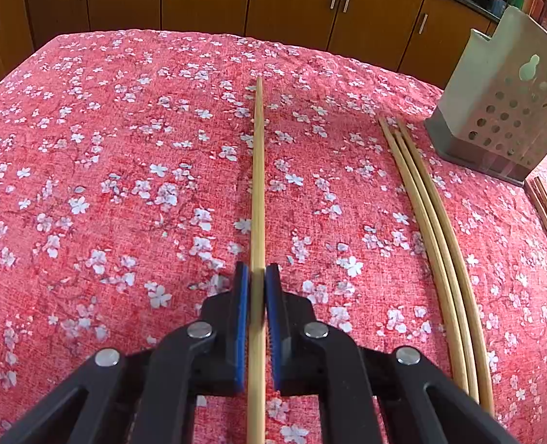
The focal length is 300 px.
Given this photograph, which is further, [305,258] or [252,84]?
[252,84]

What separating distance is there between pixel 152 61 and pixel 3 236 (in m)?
0.194

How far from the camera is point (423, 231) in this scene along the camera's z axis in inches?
6.37

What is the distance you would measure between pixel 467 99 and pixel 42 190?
11.63 inches

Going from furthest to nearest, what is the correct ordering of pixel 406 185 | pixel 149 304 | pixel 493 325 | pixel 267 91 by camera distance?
pixel 267 91 → pixel 406 185 → pixel 493 325 → pixel 149 304

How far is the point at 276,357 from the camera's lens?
0.072 m

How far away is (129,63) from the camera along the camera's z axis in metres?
0.218

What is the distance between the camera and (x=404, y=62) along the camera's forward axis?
117.8cm

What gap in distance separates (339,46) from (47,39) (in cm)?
144.8

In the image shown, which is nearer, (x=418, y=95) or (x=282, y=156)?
(x=282, y=156)

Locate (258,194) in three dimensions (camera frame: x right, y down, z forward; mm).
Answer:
(-8, -14, 151)

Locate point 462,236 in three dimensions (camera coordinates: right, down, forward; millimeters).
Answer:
(126, 12, 170)

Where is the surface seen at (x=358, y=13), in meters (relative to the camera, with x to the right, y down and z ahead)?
(0.376, -0.870, 0.999)

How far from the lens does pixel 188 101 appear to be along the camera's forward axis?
0.197m

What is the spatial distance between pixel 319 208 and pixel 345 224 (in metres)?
0.016

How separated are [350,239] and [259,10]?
1.223 metres

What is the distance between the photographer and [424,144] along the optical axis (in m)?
0.223

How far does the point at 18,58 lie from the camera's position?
34.36 inches

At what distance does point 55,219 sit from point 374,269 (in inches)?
6.52

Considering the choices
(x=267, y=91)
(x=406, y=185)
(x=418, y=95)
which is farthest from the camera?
(x=418, y=95)

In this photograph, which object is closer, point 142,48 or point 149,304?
point 149,304

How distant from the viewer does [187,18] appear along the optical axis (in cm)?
100.9

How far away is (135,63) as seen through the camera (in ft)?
0.716
